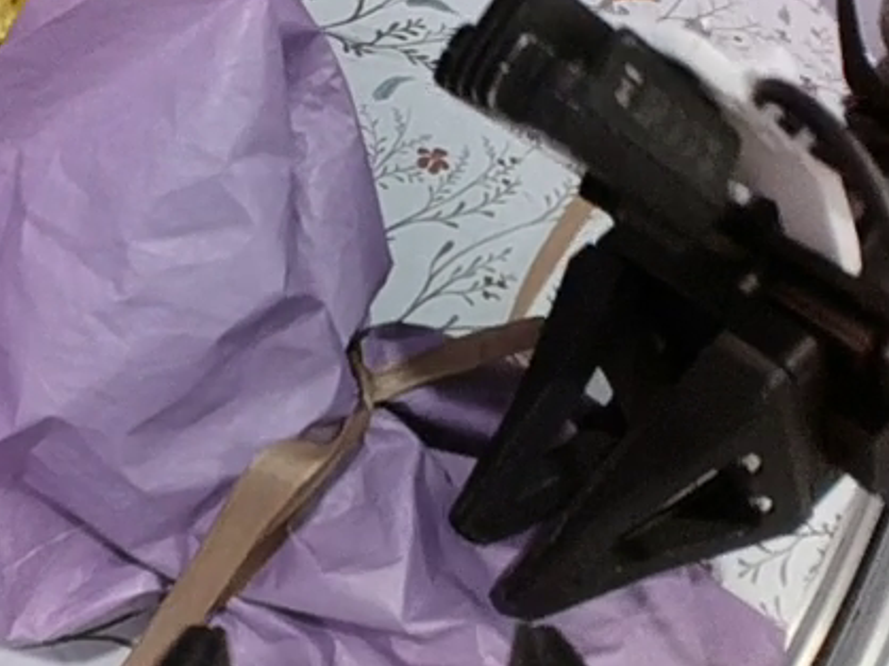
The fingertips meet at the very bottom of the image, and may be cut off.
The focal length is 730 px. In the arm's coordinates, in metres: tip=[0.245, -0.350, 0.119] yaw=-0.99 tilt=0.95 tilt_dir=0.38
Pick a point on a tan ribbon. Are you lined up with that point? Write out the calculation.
Tan ribbon: at (292, 471)
Going straight down, the gripper lands at: (291, 650)
Gap right in the picture ≈ -0.006 m
Gap up in the picture ≈ 0.036 m
Picture right, in the arm's axes = (cos(yaw), sin(yaw)) = (cos(-0.99), sin(-0.99)) = (0.549, -0.836)
Picture up, in the arm's axes = (-sin(yaw), cos(yaw)) = (0.836, 0.549)
Move = gap right * picture right + gap up * picture up = -0.006 * (0.549, -0.836) + 0.036 * (0.836, 0.549) = (0.027, 0.025) m
Goal = tip + move = (0.245, -0.350) + (0.027, 0.025) = (0.272, -0.325) m
Length of the move = sqrt(0.027^2 + 0.025^2) = 0.037 m
Lined up (within 0.02 m)? 0.037 >= 0.02, so no
